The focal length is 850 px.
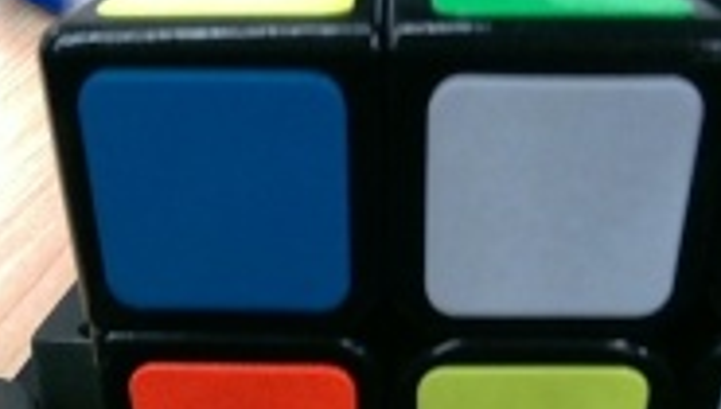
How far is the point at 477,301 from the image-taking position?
61 mm

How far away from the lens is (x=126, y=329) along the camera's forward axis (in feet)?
0.207

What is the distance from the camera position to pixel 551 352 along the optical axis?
62 mm

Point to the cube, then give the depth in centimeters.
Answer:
(551, 356), 6.3 centimeters

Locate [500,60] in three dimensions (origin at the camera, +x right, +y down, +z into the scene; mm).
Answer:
(9, -9, 54)

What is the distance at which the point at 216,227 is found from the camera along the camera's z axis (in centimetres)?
5.9

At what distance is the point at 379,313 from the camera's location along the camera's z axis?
62mm

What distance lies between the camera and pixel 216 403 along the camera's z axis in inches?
2.58

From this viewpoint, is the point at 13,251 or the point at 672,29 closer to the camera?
the point at 672,29

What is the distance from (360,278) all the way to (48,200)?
0.176 m

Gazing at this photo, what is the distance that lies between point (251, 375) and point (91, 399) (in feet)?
0.078

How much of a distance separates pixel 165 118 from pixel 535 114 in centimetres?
2.4

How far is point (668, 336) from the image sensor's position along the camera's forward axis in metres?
0.062

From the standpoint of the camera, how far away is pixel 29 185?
0.222m

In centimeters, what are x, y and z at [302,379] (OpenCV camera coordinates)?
(-0.4, 1.3, 6.4)

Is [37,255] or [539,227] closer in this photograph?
[539,227]

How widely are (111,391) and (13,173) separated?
0.176 meters

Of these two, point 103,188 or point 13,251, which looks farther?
point 13,251
